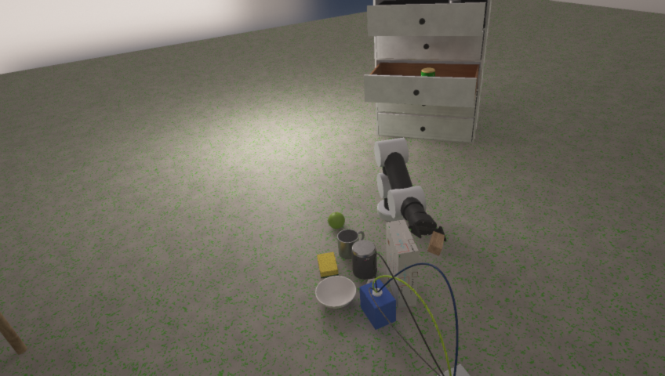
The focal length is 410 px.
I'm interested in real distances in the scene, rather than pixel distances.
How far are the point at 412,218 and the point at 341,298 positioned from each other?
35.5 cm

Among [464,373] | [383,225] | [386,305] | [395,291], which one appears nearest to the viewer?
[464,373]

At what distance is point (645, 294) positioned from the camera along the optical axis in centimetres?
127.8

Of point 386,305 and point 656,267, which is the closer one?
point 386,305

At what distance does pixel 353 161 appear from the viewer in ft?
7.043

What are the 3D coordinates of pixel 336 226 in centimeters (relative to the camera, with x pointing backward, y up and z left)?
(-164.8, -15.6, -1.4)

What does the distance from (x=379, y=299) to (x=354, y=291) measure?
0.466 feet

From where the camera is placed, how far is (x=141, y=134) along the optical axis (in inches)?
105.69

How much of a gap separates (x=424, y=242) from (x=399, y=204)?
0.778 feet

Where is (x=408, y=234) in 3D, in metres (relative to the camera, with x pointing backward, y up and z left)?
(-1.256, -0.143, -0.234)

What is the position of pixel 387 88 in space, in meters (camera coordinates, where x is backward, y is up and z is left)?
(-1.949, 0.474, -0.262)

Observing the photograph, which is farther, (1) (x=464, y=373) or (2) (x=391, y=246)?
(2) (x=391, y=246)

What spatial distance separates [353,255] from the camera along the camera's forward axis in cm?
139.2

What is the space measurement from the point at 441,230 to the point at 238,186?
1.095 meters

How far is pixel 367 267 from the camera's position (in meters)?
1.391

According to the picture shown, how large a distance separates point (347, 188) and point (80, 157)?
5.471 feet

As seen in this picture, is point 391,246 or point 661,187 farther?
point 661,187

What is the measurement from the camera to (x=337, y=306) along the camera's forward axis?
4.221ft

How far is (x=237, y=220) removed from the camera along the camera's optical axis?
1785 mm

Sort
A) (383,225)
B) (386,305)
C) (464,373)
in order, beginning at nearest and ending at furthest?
(464,373)
(386,305)
(383,225)

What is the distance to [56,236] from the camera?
1793 millimetres

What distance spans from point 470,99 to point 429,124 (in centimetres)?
40.0

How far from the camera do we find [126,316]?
1370 mm
